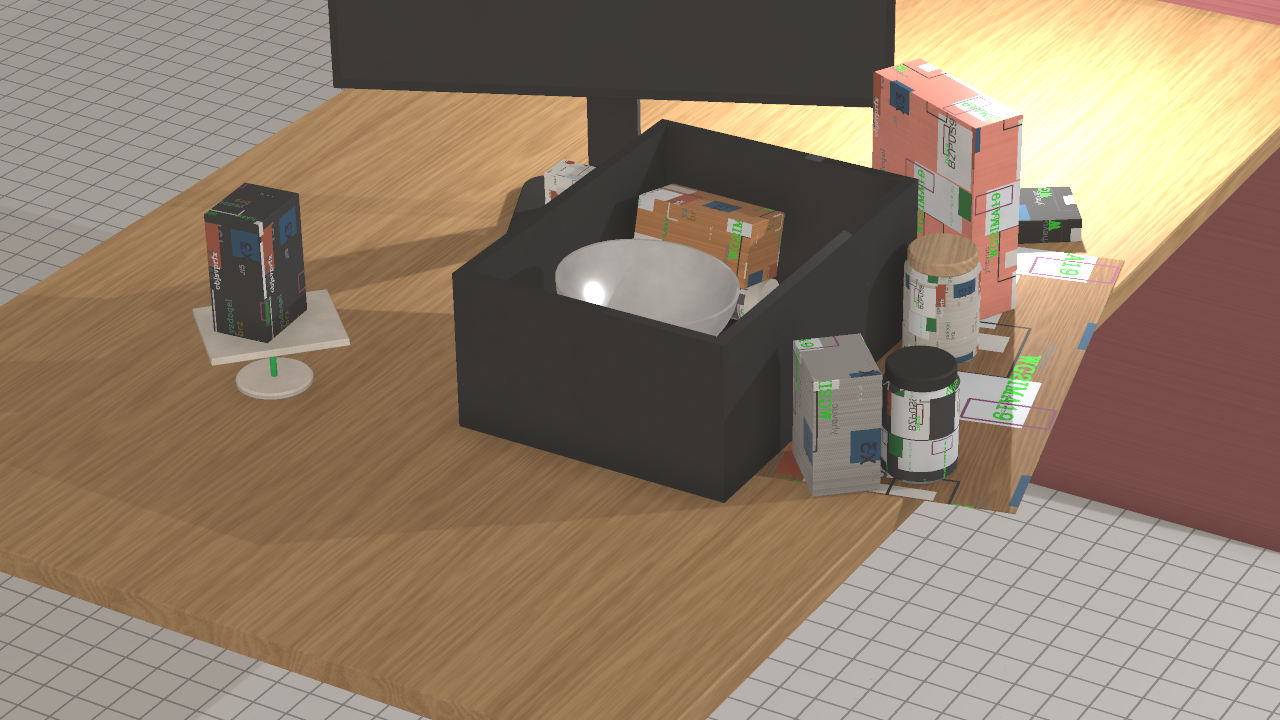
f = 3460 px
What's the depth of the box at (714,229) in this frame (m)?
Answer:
3.52
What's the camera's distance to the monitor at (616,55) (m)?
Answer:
3.70
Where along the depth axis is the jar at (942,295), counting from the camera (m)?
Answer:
3.46
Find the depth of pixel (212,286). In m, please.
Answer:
3.43
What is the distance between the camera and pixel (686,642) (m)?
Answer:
3.07
